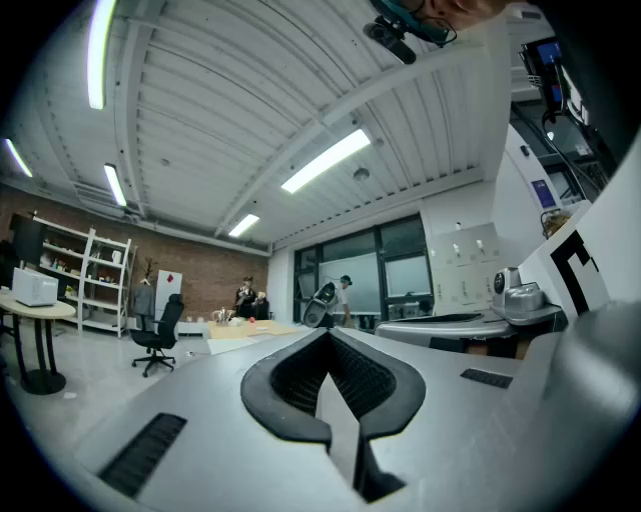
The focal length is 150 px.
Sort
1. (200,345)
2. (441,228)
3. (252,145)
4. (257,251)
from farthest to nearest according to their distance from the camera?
(257,251) > (200,345) > (441,228) > (252,145)

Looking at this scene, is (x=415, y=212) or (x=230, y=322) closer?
(x=230, y=322)

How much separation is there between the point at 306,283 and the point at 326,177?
2880 mm

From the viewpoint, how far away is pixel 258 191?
93.66 inches

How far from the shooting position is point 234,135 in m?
1.33

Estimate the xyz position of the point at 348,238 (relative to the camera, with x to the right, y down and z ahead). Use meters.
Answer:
(0.526, -0.361, 3.522)

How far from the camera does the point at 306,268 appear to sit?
13.818 feet

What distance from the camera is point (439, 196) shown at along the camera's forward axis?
2.06 m

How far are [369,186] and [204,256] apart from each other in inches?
169.76

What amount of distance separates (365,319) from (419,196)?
8.143 ft

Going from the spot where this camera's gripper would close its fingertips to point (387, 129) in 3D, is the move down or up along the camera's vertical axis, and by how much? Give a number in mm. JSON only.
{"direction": "up", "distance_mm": 1455}

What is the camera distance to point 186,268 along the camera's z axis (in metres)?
3.06

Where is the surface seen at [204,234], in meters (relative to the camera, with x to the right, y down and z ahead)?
(-3.327, -0.534, 3.528)

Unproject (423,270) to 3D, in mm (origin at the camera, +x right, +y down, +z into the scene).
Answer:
(1676, 289, 2348)

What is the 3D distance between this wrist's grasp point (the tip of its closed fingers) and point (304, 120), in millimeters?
1882

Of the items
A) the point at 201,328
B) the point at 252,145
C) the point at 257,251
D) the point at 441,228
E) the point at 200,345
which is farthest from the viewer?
the point at 257,251

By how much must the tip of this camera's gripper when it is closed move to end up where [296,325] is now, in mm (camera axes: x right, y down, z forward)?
(-757, 1830, 3610)

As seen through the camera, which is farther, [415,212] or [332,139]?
[415,212]

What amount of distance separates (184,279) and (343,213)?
4.19 metres

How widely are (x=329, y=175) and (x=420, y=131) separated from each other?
4.414 feet

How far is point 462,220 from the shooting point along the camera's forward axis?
1787mm

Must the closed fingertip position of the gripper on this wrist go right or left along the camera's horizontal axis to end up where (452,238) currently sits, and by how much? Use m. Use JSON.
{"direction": "right", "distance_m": 1.534}

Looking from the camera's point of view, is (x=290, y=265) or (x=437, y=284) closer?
(x=437, y=284)

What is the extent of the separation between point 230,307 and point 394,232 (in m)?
4.55

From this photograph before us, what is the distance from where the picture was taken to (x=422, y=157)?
5.465ft

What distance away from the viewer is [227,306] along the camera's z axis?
3.68 meters

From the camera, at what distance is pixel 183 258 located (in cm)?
304.0
